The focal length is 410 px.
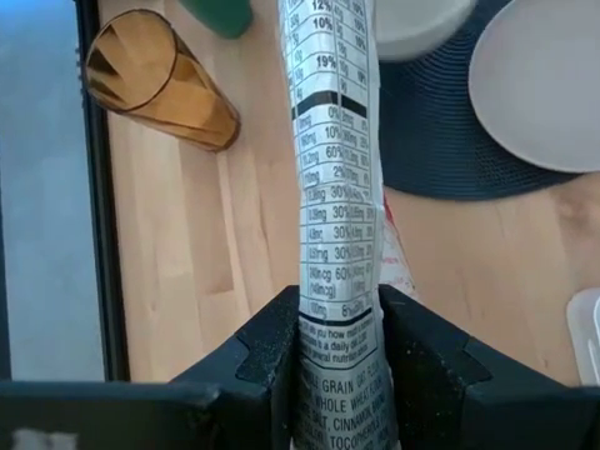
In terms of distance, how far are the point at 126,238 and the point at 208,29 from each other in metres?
0.279

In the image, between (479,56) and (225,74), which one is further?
(225,74)

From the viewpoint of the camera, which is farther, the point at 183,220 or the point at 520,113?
the point at 183,220

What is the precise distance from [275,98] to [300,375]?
42.4cm

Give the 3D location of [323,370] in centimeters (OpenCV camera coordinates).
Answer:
(0.5, 2.9, 7.9)

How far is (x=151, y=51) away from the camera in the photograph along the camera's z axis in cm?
37.4

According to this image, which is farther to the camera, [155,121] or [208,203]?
[208,203]

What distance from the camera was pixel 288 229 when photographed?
17.31 inches

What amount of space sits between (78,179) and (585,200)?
166.3 centimetres

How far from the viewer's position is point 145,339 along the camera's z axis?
1.531 ft

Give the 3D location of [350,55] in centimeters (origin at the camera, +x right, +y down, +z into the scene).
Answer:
(1.1, -3.7, 8.8)

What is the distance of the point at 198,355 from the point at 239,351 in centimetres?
41.2

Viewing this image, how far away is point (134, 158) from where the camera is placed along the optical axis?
50.8 cm

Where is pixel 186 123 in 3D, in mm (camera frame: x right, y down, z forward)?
(-106, -95, 378)

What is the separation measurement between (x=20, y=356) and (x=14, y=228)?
515 mm

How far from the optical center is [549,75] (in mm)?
374

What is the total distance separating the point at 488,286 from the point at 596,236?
103 mm

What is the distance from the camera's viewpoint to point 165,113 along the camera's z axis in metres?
0.346

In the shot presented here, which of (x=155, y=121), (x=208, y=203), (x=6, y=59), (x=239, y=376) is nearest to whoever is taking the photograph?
(x=239, y=376)

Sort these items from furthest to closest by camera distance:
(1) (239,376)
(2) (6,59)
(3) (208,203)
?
(2) (6,59) → (3) (208,203) → (1) (239,376)

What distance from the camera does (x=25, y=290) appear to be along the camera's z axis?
1575 millimetres

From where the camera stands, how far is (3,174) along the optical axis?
1.698 meters

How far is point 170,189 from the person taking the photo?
1.600ft
